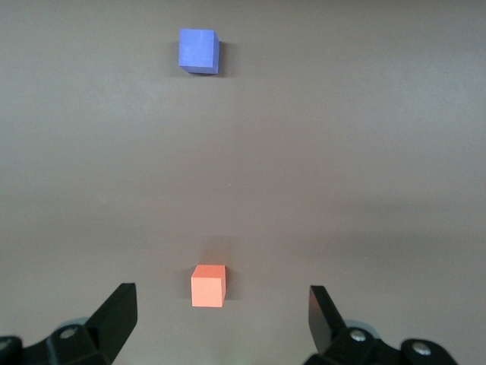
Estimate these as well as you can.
In a Cartesian frame with y pointing up over the image, would subtracting the y of the orange block at x=208, y=279 from the y of the blue block at x=198, y=43 give a negative or positive number? Answer: positive
If pixels are streamed from the bottom row upward, does the blue block at x=198, y=43 arrive before the orange block at x=208, y=279? Answer: no
